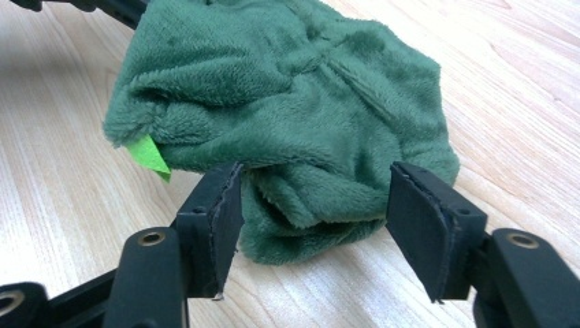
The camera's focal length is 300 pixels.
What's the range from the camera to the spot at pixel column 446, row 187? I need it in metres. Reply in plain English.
Its depth is about 0.080 m.
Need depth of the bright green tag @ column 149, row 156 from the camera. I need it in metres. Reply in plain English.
The depth is 0.113 m.
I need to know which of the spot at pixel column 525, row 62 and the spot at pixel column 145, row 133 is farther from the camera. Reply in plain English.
The spot at pixel column 525, row 62 is further.
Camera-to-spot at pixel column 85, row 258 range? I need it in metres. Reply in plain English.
0.146 m from the camera.
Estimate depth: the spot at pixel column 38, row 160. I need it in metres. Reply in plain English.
It's about 0.176 m away.
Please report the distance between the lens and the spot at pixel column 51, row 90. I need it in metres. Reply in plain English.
Close to 0.204 m.
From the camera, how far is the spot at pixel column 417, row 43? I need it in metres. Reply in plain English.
Approximately 0.219 m.
